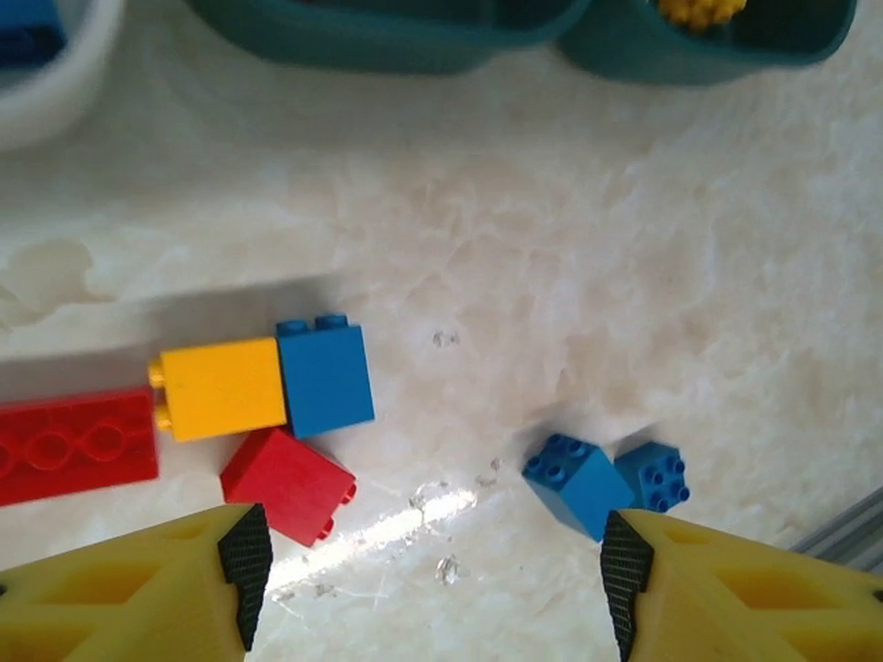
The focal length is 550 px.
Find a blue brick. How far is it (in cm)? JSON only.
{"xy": [654, 468], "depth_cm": 29.4}
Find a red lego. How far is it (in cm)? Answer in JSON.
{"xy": [65, 444], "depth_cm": 17.9}
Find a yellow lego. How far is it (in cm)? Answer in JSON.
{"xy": [222, 389], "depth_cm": 19.0}
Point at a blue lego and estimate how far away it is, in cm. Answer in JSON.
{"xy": [571, 475], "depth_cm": 25.7}
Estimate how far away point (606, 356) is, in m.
0.302
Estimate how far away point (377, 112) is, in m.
0.242
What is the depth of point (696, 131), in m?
0.323
